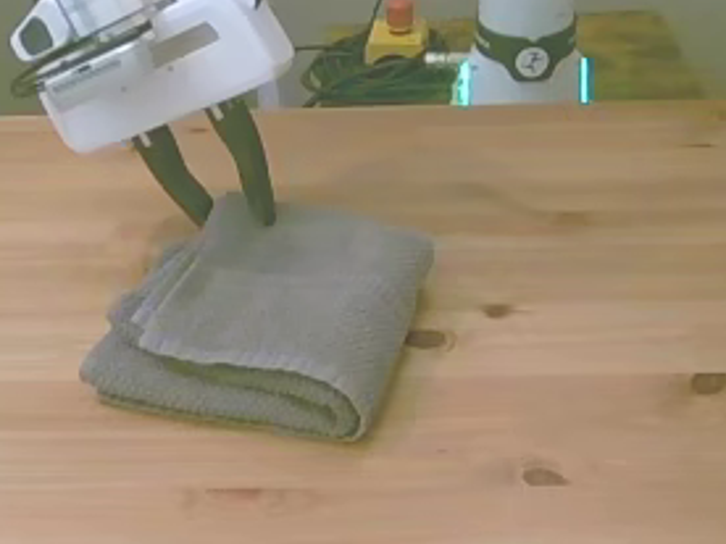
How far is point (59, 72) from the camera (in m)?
0.750
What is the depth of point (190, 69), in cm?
71.1
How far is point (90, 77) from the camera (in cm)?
74.9
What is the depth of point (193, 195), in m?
0.782
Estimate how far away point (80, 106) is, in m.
0.761
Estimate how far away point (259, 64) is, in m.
0.690
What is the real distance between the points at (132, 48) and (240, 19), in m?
0.093
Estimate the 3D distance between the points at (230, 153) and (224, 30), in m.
0.097
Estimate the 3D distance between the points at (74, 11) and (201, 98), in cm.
10.1
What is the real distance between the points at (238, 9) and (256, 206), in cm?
15.1
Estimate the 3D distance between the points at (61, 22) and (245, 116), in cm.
14.0
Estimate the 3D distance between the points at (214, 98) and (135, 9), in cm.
8.1
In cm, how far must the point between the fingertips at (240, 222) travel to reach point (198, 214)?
3.2
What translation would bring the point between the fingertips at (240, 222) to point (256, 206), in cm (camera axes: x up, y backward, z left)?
1.2, 2.7, -1.5
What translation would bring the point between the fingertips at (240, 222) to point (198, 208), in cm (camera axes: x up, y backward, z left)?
1.0, -0.3, 3.2
